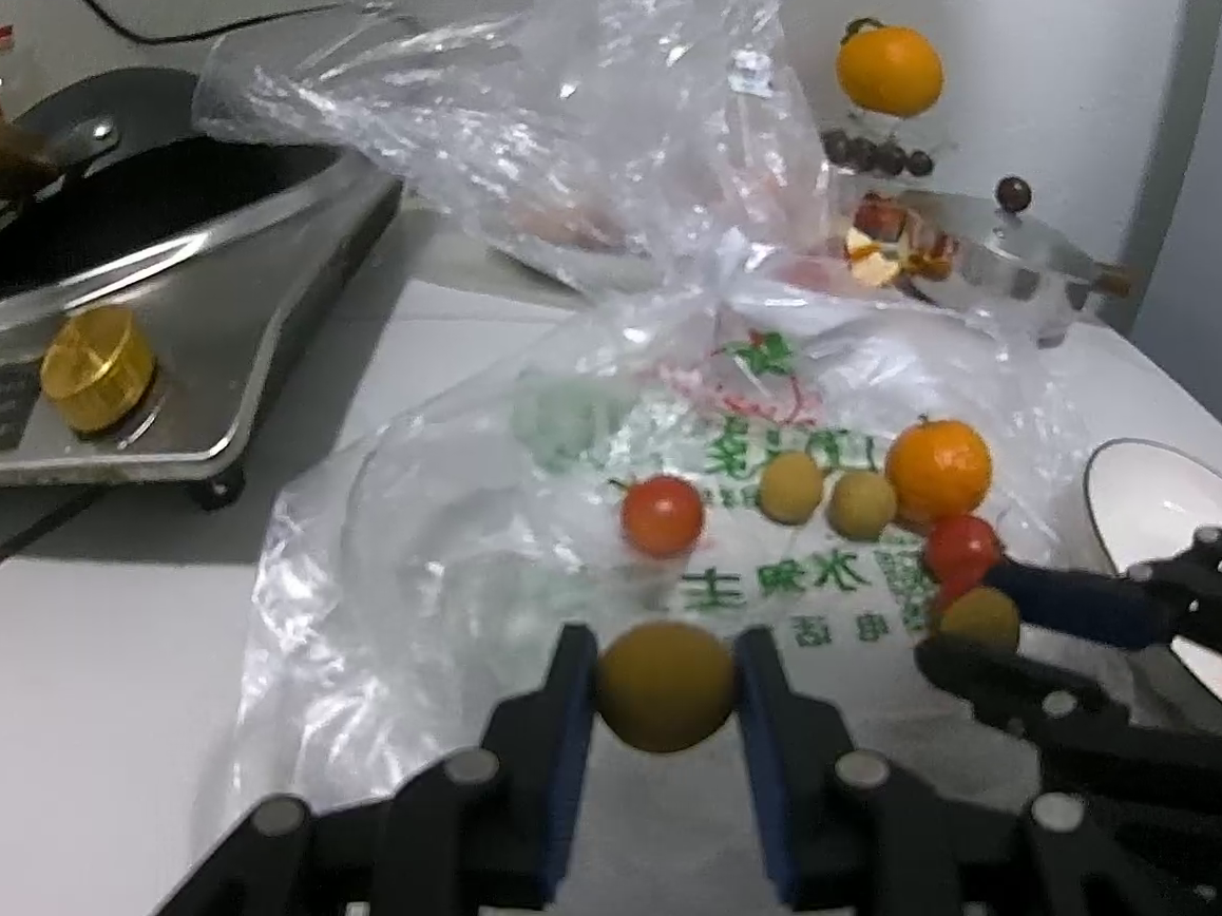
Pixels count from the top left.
- Sweeping your gaze from the left side of the picture, which of the orange located at column 938, row 469 or the red tomato located at column 663, row 516 would you notice later? Answer in JSON.
- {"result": "the orange"}
- To push the red tomato located at column 663, row 516 away from the orange located at column 938, row 469, which side of the red tomato located at column 663, row 516 does my hand go on, right or left, from the camera's view? Answer in JSON.
- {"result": "right"}
- If this photo were flipped upside down, would the small yellow-brown fruit located at column 663, row 679 appear below the red tomato located at column 663, row 516? Answer in JSON.
- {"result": "no"}
